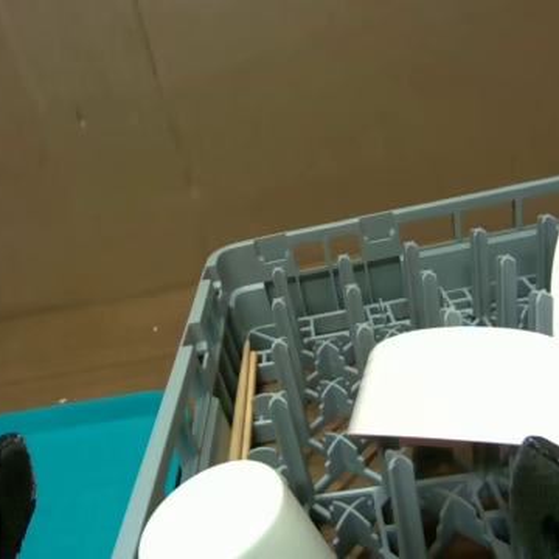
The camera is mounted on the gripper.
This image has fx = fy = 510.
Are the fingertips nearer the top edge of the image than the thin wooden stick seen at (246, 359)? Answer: no
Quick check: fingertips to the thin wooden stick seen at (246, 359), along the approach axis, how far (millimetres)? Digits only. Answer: 280
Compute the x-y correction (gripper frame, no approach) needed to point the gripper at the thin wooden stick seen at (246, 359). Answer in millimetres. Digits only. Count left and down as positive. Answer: (+22, +164)
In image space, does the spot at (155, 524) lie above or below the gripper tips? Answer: below
